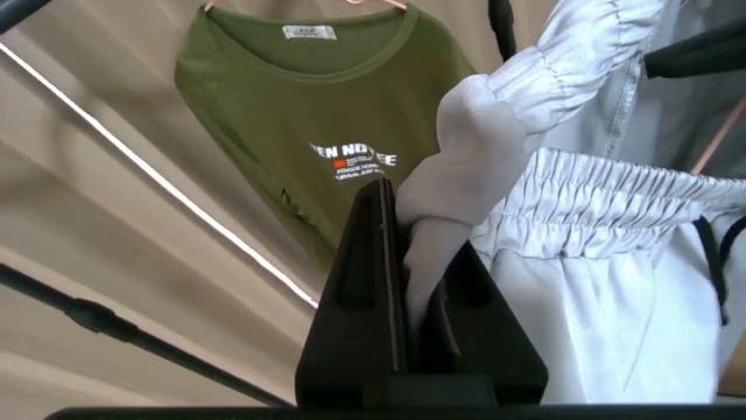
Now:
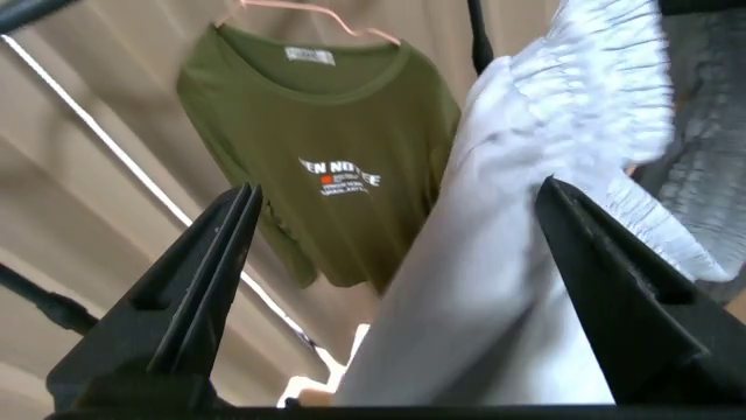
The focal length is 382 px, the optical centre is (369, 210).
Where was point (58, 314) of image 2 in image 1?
[86, 319]
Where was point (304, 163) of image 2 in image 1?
[315, 148]
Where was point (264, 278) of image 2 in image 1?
[286, 266]
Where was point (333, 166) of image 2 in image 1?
[345, 149]
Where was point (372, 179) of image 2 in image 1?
[387, 158]
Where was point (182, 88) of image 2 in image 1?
[180, 80]
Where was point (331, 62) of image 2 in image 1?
[332, 36]
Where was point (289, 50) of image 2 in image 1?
[286, 29]
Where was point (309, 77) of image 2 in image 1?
[310, 56]
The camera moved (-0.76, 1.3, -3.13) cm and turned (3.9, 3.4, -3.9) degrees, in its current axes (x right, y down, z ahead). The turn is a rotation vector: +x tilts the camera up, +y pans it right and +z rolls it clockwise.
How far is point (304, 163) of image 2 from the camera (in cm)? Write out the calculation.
Match in image 1: (315, 148)
Lens distortion: small
Without the rotation = (315, 148) rotated by (-3.9, -3.4, 3.9) degrees = (296, 170)
Shift in x = 296 − 304 = -8 px, too small to triangulate
Depth ≈ 59.8 cm
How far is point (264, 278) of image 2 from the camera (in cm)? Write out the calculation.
Match in image 1: (286, 266)
Lens distortion: small
Without the rotation = (286, 266) rotated by (-3.9, -3.4, 3.9) degrees = (256, 287)
Shift in y = 287 − 278 = 9 px, too small to triangulate
Depth ≈ 85.9 cm
